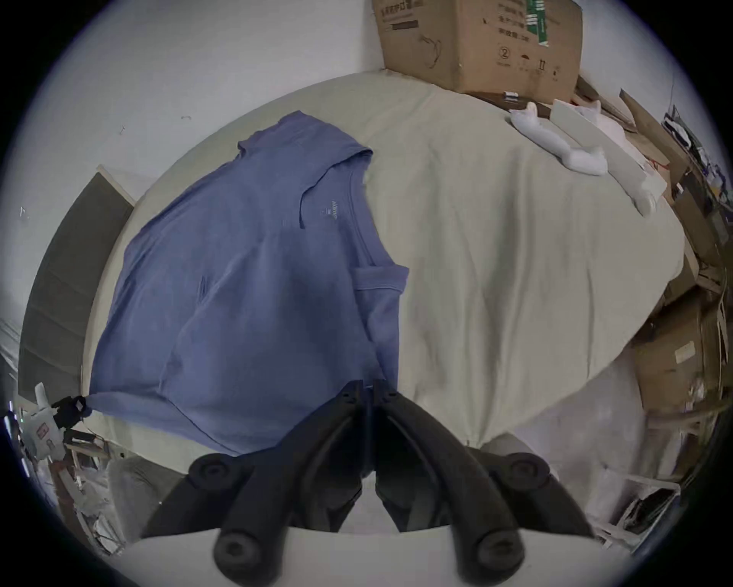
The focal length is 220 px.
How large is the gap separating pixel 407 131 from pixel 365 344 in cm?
30.9

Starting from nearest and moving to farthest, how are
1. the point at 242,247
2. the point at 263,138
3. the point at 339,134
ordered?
the point at 242,247
the point at 339,134
the point at 263,138

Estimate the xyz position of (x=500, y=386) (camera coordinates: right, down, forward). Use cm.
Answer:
(8.9, 6.2, 11.9)

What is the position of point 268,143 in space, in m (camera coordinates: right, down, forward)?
(-0.181, -0.279, 0.313)

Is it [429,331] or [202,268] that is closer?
[429,331]

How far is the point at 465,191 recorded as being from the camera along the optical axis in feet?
0.631

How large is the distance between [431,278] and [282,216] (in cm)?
17.0

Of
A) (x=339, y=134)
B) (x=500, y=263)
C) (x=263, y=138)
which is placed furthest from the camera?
(x=263, y=138)

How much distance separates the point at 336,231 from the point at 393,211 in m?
0.057

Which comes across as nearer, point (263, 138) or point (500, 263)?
point (500, 263)

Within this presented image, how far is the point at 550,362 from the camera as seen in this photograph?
0.116m

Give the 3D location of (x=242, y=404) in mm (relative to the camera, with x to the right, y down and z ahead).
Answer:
(-103, 91, 146)

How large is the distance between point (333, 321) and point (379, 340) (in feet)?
0.122

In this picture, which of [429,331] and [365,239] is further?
[365,239]

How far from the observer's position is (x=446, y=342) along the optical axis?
0.454 feet

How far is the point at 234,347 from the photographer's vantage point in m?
0.165

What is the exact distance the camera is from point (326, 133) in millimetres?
282

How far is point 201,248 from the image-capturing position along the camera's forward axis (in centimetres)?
23.5

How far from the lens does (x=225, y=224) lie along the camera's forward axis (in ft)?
0.790

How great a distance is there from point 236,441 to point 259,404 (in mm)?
47

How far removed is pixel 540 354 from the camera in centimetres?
12.0

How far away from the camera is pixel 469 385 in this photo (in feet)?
0.408

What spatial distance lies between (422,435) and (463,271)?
0.126 meters
